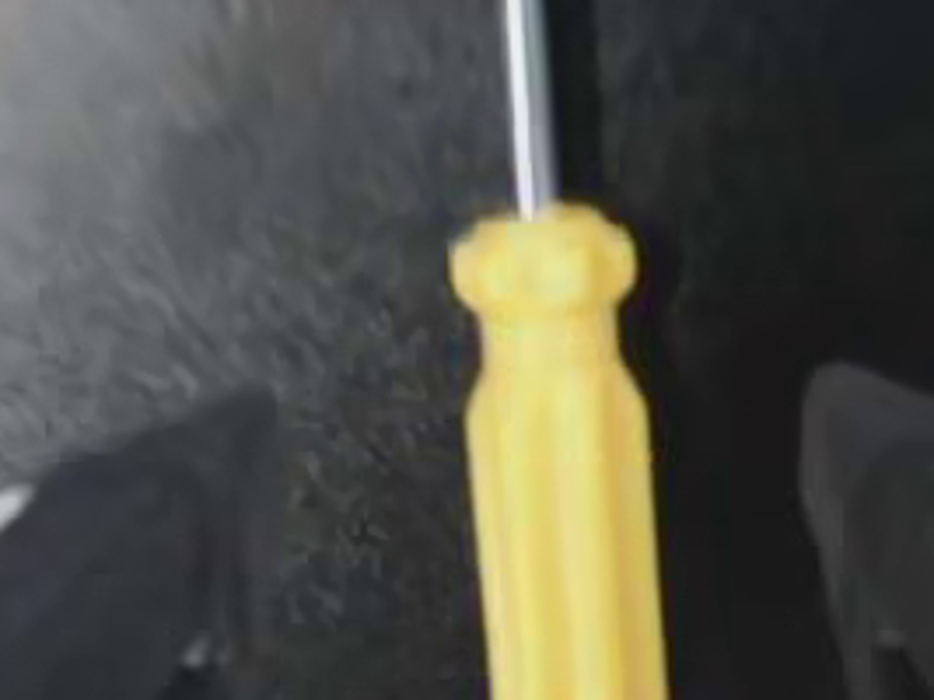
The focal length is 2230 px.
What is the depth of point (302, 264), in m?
0.230
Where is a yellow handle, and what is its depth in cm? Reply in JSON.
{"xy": [557, 421], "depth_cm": 21.5}
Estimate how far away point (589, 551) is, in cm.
21.8
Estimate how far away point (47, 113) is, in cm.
23.1
